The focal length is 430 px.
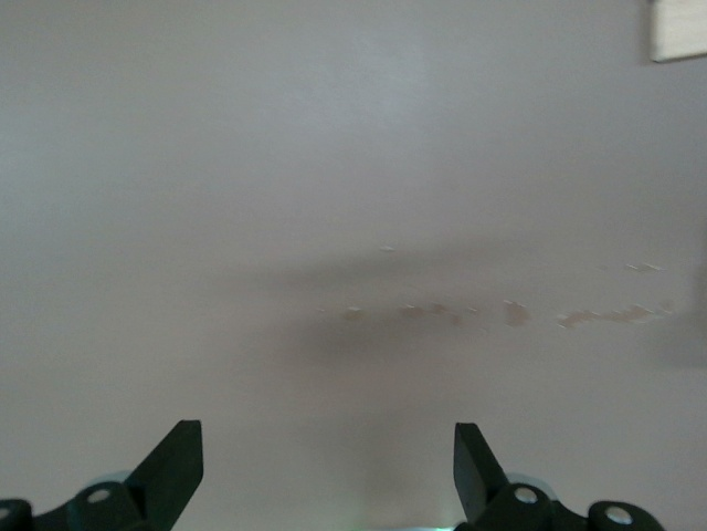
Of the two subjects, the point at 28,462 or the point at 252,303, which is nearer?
the point at 252,303

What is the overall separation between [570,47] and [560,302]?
298 mm

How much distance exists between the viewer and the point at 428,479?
0.61m

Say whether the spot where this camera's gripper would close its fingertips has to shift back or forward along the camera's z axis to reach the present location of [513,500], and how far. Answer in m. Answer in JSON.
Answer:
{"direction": "back", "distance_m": 0.061}

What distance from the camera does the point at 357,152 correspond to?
0.51 m

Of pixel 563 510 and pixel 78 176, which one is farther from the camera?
pixel 78 176

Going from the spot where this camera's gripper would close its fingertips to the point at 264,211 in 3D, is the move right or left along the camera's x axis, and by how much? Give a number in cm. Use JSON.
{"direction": "left", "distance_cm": 10.3}

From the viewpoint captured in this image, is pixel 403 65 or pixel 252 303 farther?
pixel 252 303

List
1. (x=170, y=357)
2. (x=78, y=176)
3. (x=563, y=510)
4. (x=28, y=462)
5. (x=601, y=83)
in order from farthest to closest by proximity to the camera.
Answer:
1. (x=28, y=462)
2. (x=170, y=357)
3. (x=78, y=176)
4. (x=601, y=83)
5. (x=563, y=510)

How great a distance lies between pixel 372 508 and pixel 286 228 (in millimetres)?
427

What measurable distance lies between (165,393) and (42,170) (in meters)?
0.33

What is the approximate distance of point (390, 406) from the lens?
1.920ft

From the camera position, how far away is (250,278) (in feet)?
1.80

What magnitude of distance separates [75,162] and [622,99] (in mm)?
652

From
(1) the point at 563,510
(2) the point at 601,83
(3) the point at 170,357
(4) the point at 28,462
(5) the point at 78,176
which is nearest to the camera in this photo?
(1) the point at 563,510

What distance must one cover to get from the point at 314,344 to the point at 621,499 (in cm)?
49.2

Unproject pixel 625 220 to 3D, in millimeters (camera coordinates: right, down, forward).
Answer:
(326, -60, 515)

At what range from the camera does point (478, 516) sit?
9.7 cm

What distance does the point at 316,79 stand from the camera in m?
0.49

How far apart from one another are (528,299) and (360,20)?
38.7 cm

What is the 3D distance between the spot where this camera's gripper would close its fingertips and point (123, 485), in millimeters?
73

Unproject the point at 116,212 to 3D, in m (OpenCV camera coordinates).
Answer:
(-0.302, -0.072, 0.535)

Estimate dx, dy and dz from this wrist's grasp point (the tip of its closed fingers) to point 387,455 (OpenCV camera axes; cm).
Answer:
(5.3, 19.9, 43.9)

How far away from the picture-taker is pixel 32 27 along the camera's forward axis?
48.7cm

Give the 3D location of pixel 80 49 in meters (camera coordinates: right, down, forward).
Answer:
(-0.320, -0.255, 0.490)

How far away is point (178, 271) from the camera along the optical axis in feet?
1.80

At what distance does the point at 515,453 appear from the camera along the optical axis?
1.954 ft
